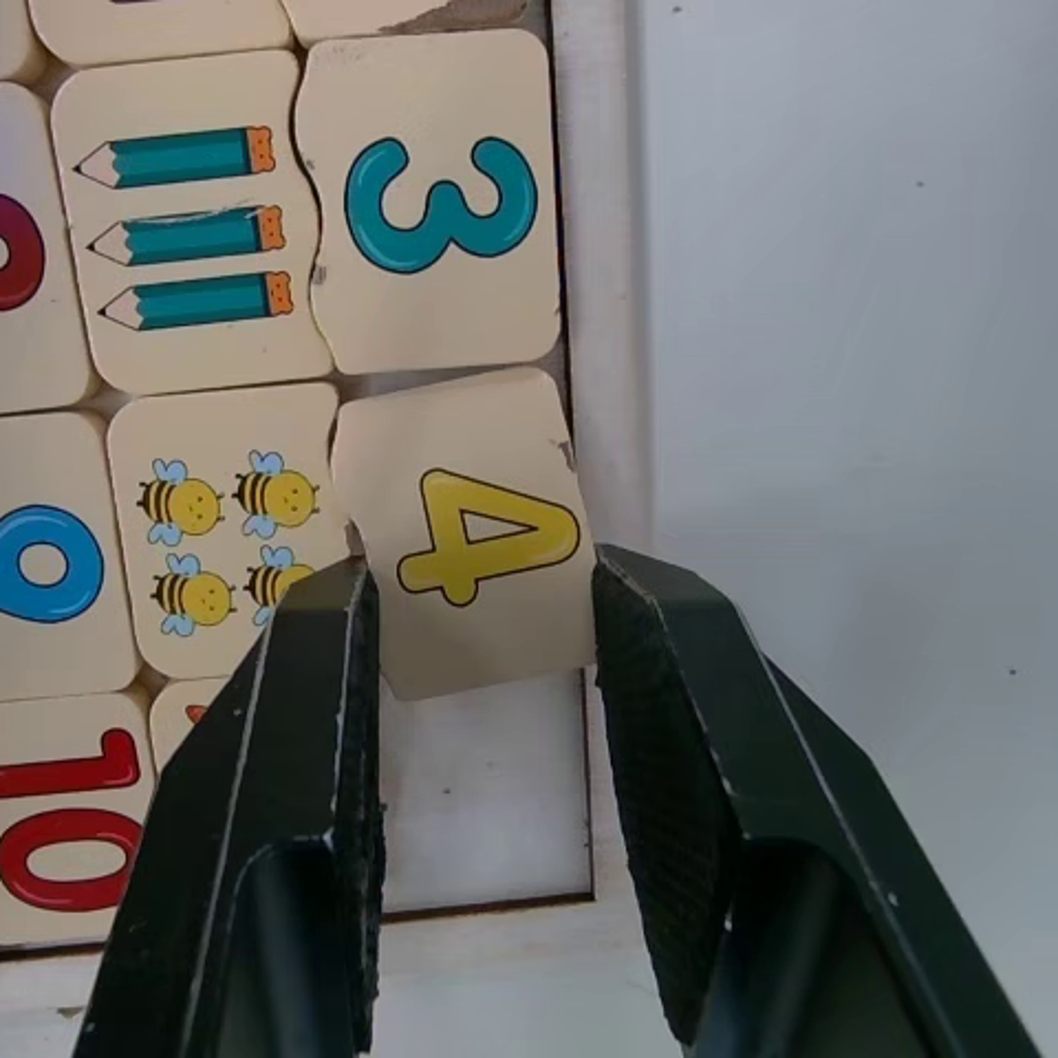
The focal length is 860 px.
### gripper aperture needed for the tile located at [192, 214] (cm)? A rough figure will do.
3 cm

